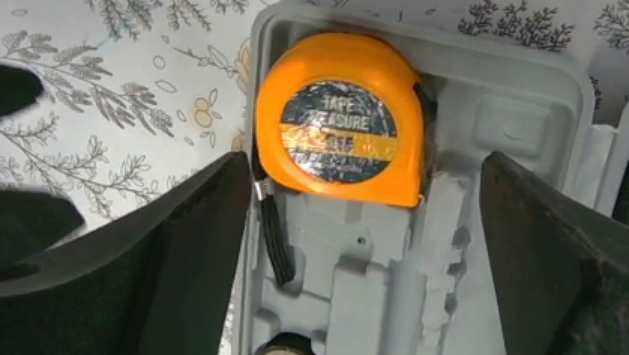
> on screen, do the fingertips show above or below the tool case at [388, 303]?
above
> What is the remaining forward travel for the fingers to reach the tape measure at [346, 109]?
approx. 3.9 centimetres
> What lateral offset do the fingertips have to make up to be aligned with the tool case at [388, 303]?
1.0 centimetres to the right
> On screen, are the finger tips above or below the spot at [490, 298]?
above
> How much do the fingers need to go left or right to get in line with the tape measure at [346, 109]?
0.6 centimetres to the left
